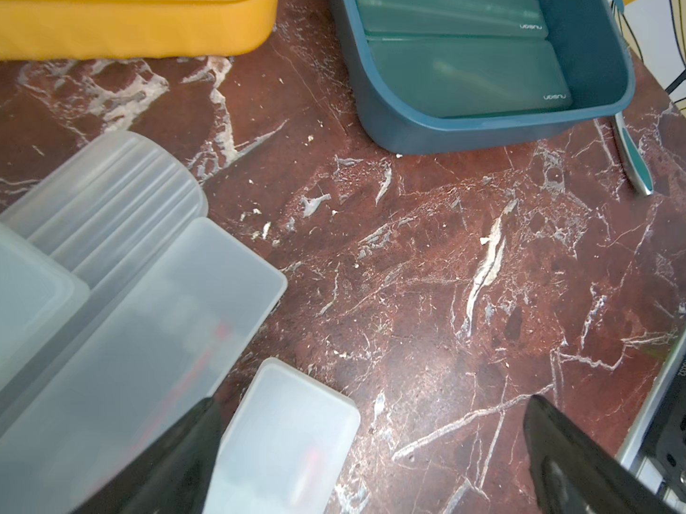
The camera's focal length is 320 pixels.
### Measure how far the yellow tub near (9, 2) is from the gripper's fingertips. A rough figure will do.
25 centimeters

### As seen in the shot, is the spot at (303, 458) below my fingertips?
yes

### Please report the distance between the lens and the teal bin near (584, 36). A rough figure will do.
30 centimeters

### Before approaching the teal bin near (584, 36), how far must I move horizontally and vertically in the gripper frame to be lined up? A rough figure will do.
20 centimeters right; 11 centimeters up

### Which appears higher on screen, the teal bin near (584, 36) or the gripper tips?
the teal bin near (584, 36)

